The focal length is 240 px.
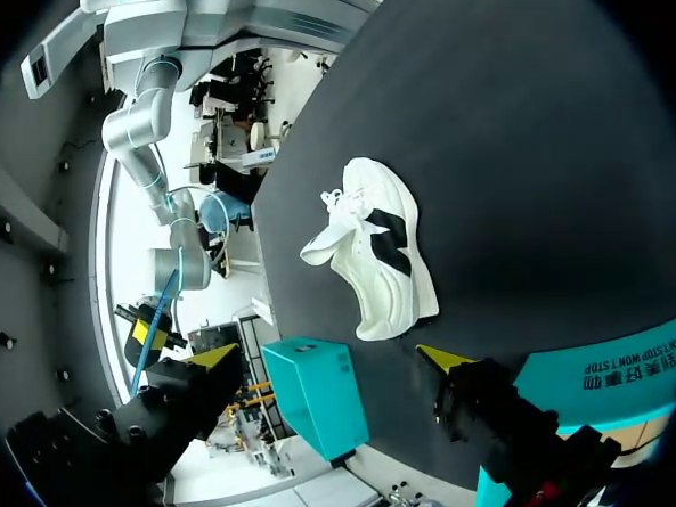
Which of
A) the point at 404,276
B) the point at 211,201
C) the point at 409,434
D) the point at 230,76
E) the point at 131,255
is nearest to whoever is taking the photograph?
the point at 404,276

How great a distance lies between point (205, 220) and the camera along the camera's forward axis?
213.1 centimetres

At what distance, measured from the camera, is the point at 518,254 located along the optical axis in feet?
0.733

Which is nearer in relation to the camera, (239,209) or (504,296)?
(504,296)

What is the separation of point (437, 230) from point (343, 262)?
14.2 centimetres

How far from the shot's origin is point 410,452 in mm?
383

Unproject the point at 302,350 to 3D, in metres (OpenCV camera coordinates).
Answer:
(-0.091, 0.254, 0.590)

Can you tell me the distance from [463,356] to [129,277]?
11.725 feet

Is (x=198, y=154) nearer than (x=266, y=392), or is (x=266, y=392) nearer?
(x=266, y=392)

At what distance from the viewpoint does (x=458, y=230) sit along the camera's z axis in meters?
0.292

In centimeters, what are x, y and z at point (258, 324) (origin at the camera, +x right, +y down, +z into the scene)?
(-110.0, 97.8, 310.6)

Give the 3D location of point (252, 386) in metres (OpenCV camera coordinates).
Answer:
(-0.885, 1.396, 2.129)

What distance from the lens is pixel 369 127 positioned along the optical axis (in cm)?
40.3

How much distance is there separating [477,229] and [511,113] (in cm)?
15.8

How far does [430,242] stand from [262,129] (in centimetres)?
251.6

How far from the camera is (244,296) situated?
3.055 metres

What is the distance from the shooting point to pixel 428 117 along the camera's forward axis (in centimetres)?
29.7

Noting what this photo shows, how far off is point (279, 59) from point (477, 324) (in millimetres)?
3860

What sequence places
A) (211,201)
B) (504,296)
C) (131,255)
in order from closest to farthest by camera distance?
(504,296)
(211,201)
(131,255)

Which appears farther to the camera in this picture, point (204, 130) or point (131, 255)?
point (204, 130)

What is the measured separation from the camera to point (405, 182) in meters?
0.358

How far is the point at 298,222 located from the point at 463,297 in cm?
52.7

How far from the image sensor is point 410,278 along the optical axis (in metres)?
0.316
